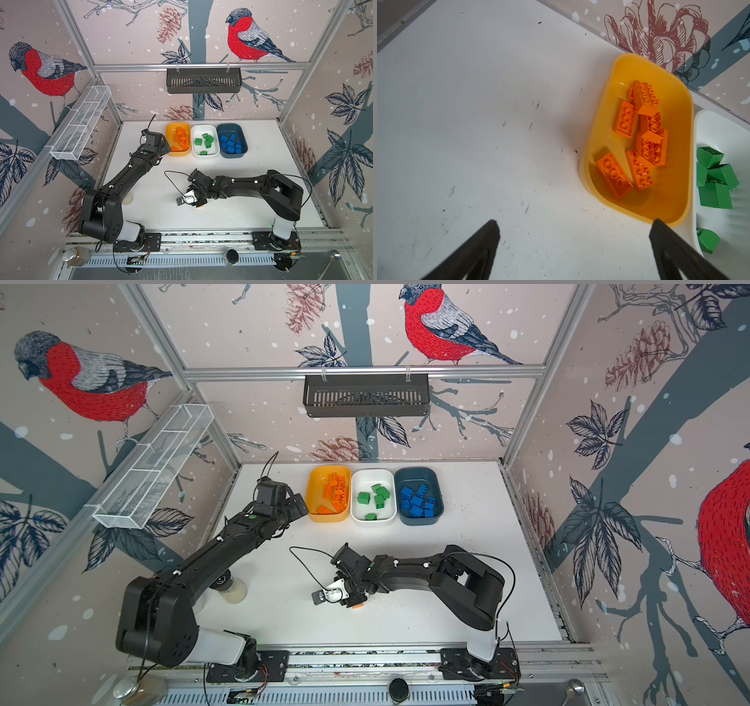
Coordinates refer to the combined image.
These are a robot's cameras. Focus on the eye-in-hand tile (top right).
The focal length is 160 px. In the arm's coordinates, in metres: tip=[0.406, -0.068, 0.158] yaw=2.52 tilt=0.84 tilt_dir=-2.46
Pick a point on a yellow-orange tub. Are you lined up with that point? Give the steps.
Yellow-orange tub: pixel (677, 145)
Where the gripper would land if it went straight down: (543, 209)
Offset right in the picture ~ 0.217 m
Offset up in the picture ~ 0.090 m
Picture right, in the arm's axes = (cos(yaw), sin(yaw)) = (cos(2.52), sin(2.52)) = (-0.813, 0.582)
Picture up, in the arm's axes = (-sin(yaw), cos(yaw)) = (-0.582, -0.813)
Move = offset right * picture right + offset up * picture up = 0.217 * (-0.813, 0.582) + 0.090 * (-0.582, -0.813) = (-0.229, 0.053) m
Goal = tip + move = (0.406, -0.068) + (-0.229, 0.053) = (0.177, -0.015) m
Distance to move = sqrt((-0.229)**2 + 0.053**2) = 0.235 m
Lined up (within 0.02 m)? 0.235 >= 0.02, so no
